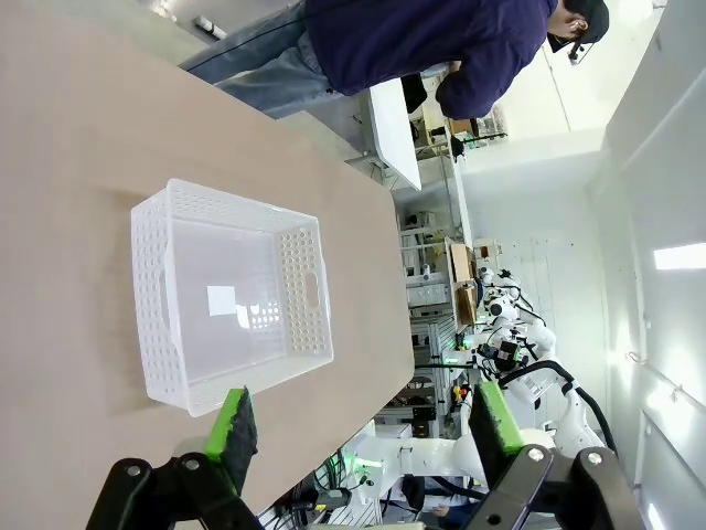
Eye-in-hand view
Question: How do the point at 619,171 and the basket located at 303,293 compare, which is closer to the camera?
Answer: I'd say the basket located at 303,293.

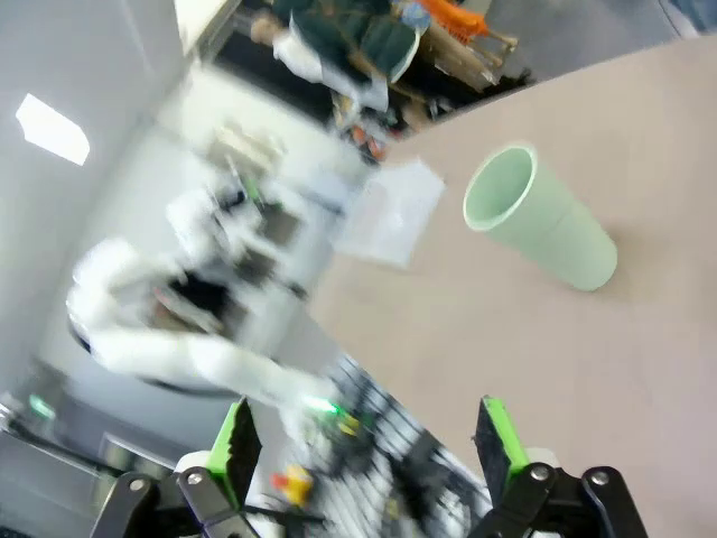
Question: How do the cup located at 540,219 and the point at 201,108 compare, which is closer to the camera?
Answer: I'd say the cup located at 540,219.

